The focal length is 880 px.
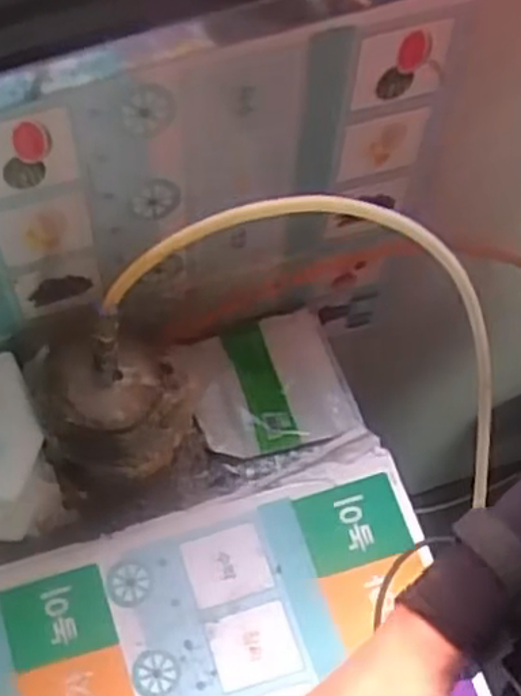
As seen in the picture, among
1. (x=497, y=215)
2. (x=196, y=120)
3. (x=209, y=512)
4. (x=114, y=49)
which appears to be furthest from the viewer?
(x=497, y=215)

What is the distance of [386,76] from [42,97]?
243 mm

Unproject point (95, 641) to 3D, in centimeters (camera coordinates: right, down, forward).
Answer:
(-13.6, 24.1, 68.5)

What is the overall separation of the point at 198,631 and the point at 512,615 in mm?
323

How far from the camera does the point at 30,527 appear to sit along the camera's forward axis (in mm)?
723

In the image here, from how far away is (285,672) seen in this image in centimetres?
67.5

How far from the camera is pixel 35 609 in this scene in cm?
69.6

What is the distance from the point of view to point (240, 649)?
2.241ft

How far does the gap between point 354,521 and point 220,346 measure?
0.213 m

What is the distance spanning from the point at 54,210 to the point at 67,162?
4.1 centimetres

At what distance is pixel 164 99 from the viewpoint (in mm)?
596

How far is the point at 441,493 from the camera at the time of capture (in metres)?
1.571

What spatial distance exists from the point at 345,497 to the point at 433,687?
329 millimetres

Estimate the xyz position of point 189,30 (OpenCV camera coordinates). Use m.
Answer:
(-0.043, -0.181, 0.552)

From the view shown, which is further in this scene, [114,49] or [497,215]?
[497,215]

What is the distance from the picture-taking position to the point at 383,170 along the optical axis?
738 mm

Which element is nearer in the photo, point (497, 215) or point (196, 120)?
point (196, 120)

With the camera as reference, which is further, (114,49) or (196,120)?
(196,120)

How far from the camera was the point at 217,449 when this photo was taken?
0.759m

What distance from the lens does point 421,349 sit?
38.31 inches

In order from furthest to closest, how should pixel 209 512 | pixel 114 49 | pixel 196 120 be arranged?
pixel 209 512, pixel 196 120, pixel 114 49

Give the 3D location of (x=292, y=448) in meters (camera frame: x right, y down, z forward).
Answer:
(0.028, 0.092, 0.776)

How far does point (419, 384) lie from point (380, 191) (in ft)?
1.052
